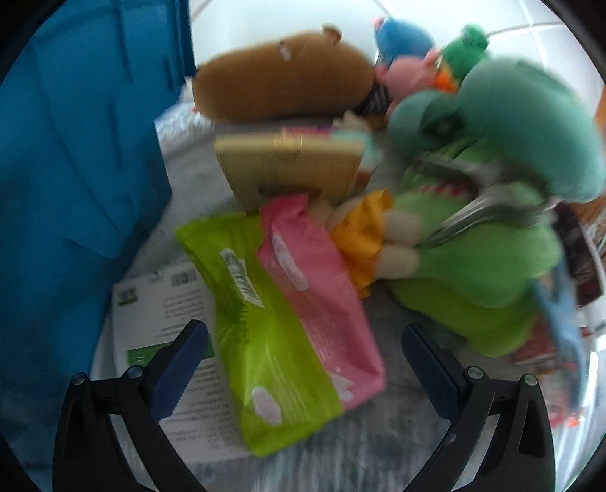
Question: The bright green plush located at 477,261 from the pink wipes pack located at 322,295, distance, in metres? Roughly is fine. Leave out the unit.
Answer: 0.09

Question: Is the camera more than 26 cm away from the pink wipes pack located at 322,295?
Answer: No

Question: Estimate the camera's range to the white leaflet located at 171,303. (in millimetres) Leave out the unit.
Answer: 161

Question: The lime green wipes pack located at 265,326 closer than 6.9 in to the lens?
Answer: Yes

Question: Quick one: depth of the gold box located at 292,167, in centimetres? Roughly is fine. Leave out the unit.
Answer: 16

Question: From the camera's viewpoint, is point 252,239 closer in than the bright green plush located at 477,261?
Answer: No

